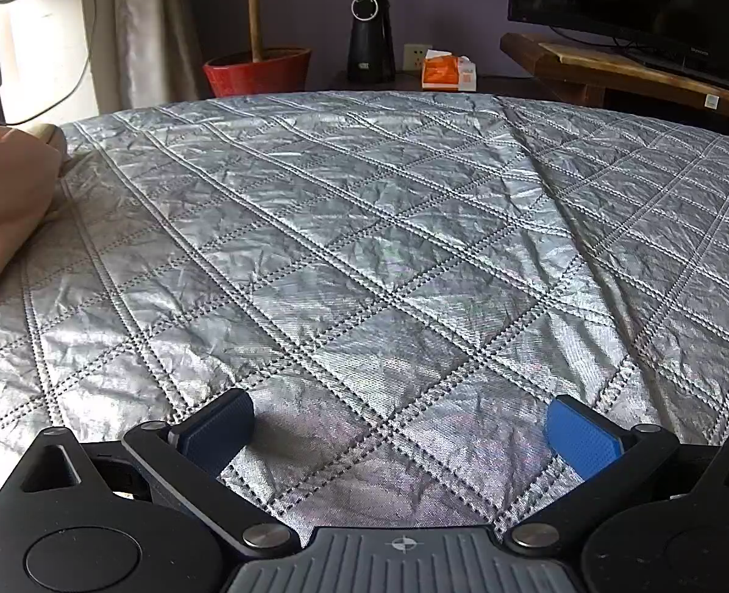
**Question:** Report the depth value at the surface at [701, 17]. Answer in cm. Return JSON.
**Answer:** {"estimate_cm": 55.1}

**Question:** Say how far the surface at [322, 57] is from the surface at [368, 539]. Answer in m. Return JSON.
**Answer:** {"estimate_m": 1.096}

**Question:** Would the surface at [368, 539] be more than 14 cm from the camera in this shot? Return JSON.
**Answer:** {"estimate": false}

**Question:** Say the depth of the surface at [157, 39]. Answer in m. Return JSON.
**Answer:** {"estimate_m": 0.719}

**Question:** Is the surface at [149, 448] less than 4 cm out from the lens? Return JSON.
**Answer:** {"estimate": false}

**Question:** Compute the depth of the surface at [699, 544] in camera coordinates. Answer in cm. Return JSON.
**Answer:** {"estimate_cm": 4.1}

